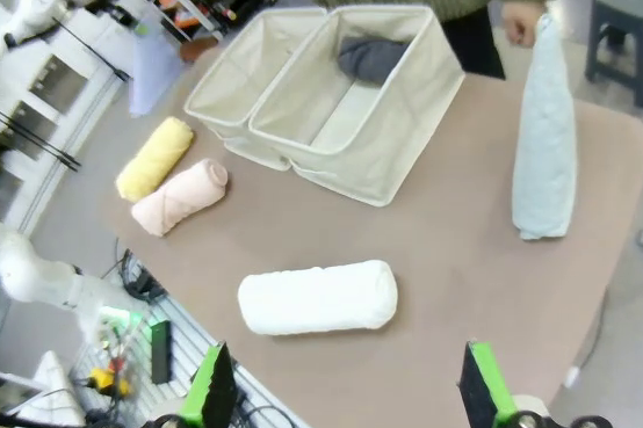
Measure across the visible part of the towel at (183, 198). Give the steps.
True span: about 8.0 cm
Opposite edges: (171, 179), (192, 213)
Span in pixels = sqrt((192 - 171)^2 + (213 - 179)^2) = 40 px
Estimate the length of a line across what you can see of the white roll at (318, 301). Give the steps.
True span: about 8.1 cm
Opposite edges: (314, 268), (322, 330)
Span in pixels = sqrt((322 - 314)^2 + (330 - 268)^2) = 63 px
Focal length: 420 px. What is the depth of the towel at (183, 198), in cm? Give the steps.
Distance = focal length * true span / span in pixels = 420 * 8.0 / 40 = 84.0 cm
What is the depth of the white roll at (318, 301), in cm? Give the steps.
Distance = focal length * true span / span in pixels = 420 * 8.1 / 63 = 54.0 cm
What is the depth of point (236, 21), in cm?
279.2
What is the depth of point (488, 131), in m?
0.594
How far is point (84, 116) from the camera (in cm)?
360.5
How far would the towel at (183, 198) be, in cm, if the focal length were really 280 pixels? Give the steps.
Distance = focal length * true span / span in pixels = 280 * 8.0 / 40 = 56.0 cm
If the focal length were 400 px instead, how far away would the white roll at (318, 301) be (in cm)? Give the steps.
Distance = focal length * true span / span in pixels = 400 * 8.1 / 63 = 51.4 cm
